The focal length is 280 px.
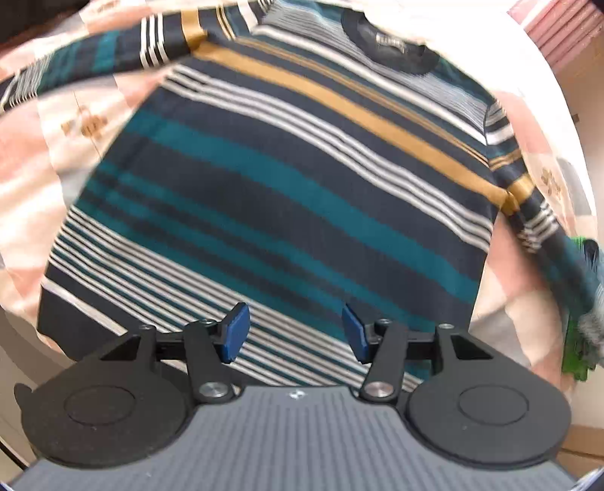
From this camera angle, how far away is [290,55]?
1.022 feet

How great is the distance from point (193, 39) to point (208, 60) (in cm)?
5.4

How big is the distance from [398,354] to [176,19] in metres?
0.51

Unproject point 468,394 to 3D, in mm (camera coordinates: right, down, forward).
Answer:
(42, 36, 54)

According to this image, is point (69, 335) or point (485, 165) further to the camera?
point (485, 165)

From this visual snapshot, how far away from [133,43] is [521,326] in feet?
2.25

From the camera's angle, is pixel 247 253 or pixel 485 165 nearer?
pixel 247 253

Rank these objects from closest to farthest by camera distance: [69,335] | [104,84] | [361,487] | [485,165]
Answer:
1. [361,487]
2. [69,335]
3. [104,84]
4. [485,165]

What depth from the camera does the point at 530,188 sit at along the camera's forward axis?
347 mm

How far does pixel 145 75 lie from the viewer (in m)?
0.28

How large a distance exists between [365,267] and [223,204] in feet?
0.48

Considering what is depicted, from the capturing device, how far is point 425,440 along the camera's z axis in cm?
4.4

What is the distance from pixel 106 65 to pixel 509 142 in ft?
2.06

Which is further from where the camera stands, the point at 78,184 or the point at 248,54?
the point at 248,54

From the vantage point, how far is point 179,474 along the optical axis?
0.04m

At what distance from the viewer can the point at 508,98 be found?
386mm

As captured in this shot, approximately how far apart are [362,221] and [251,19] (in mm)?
351

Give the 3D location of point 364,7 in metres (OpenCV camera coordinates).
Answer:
(0.140, -0.491, 0.419)

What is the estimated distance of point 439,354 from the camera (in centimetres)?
7.7

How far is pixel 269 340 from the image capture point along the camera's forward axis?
24.0 cm

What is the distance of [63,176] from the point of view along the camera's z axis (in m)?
0.24

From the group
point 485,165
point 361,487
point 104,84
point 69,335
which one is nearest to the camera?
point 361,487

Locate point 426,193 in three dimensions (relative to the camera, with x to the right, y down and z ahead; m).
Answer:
(0.148, -0.061, 0.299)
